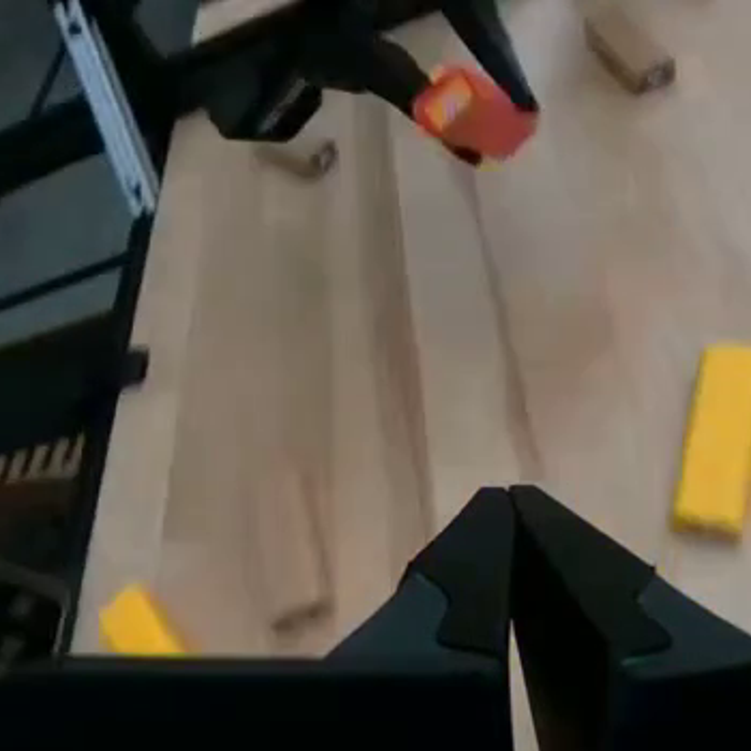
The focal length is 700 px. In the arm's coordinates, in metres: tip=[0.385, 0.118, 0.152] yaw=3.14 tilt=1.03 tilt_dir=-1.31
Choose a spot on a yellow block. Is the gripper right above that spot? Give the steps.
Yellow block: pixel (715, 460)
Where the gripper would land: (661, 698)
Gap right in the image ~ 0.033 m
Gap up in the image ~ 0.075 m
Image right, in the arm's axes = (cos(yaw), sin(yaw)) = (cos(3.14), sin(3.14)) = (-1.000, 0.002)
Image up, in the arm's axes = (-sin(yaw), cos(yaw)) = (-0.002, -1.000)
Move = gap right * image right + gap up * image up = 0.033 * (-1.000, 0.002) + 0.075 * (-0.002, -1.000) = (-0.033, -0.075) m
Target = tip + move = (0.385, 0.118) + (-0.033, -0.075) = (0.352, 0.043) m
Distance to move = sqrt((-0.033)**2 + (-0.075)**2) = 0.082 m
Lined up (within 0.02 m)? 0.082 >= 0.02, so no
